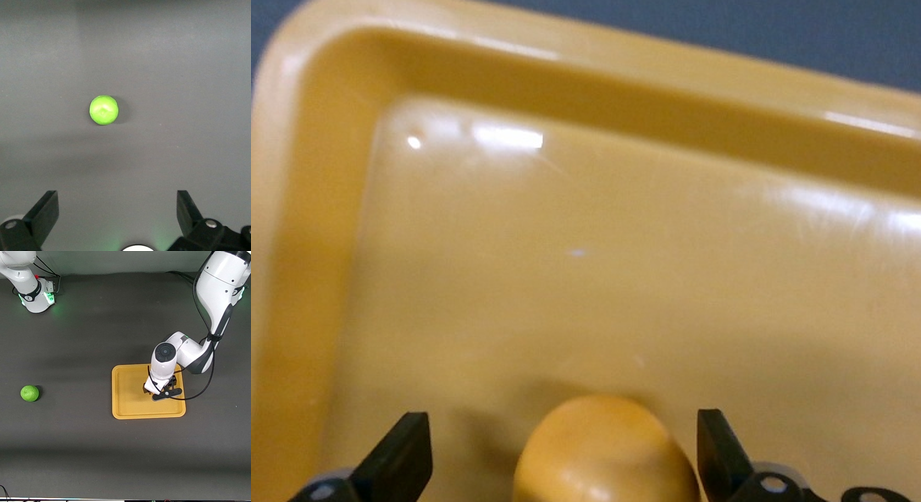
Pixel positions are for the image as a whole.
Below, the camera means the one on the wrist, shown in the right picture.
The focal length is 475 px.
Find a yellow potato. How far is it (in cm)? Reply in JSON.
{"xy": [604, 474], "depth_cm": 13.0}
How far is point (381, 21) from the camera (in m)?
0.141
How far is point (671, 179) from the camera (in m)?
0.168
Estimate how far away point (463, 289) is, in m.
0.170
